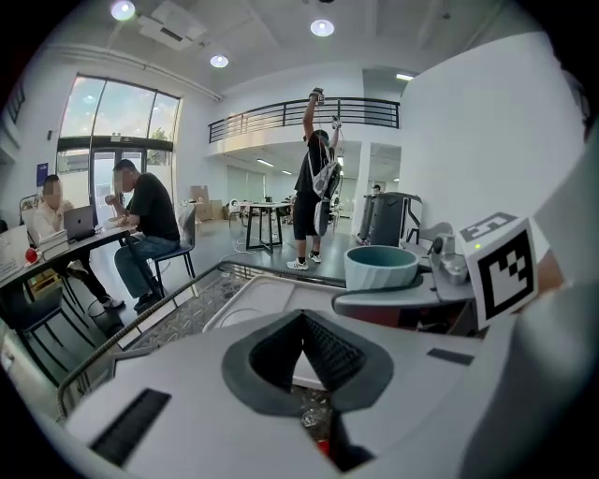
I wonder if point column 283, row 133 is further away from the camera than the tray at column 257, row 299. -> Yes.
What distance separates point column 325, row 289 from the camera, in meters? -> Seen from the camera, point column 325, row 289 lies at a depth of 0.351 m.
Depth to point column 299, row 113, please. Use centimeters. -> Measured from the camera, point column 299, row 113 is 309.3 cm away.
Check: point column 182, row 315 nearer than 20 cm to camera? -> No.
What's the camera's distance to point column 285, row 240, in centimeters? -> The z-distance from the camera to point column 285, row 240 is 286.7 cm.
